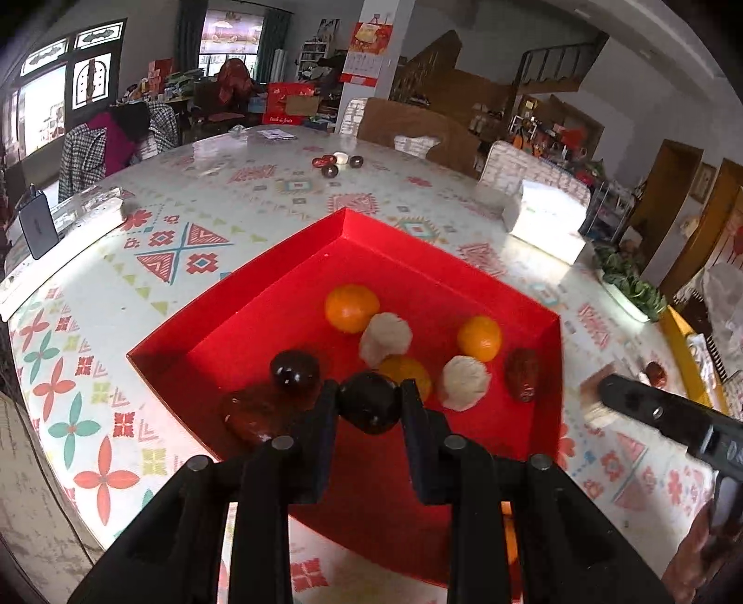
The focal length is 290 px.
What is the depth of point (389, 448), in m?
0.144
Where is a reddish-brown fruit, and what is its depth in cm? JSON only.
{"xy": [521, 374], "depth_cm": 18.1}
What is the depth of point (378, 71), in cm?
178.1
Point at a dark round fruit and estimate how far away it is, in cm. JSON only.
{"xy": [370, 402], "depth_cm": 10.4}
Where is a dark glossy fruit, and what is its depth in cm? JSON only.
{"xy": [294, 370], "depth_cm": 14.5}
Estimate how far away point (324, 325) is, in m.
0.197
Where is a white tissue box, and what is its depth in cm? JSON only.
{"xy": [546, 221], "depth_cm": 37.1}
